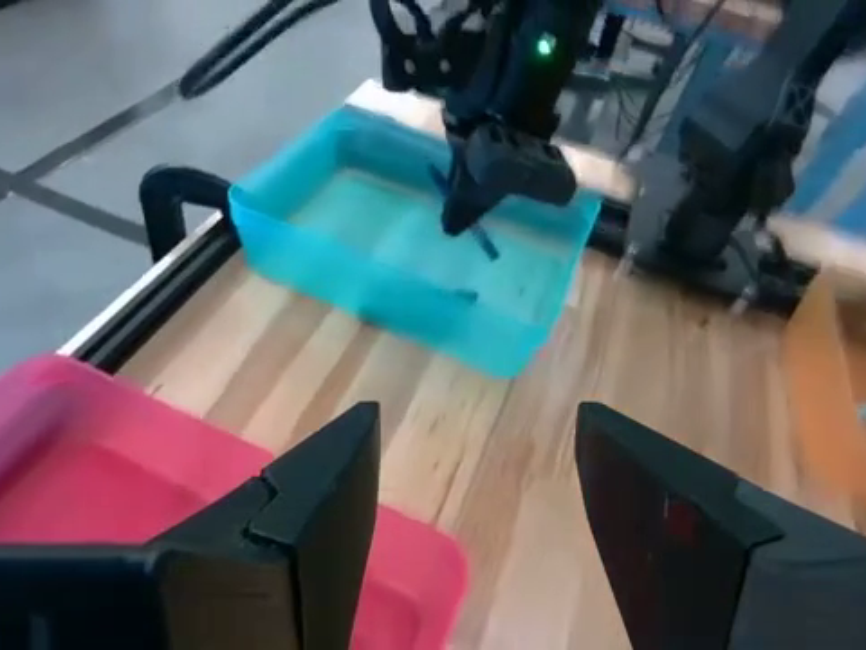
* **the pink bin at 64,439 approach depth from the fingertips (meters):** 0.204
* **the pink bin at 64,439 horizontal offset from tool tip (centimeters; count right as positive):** -23.1
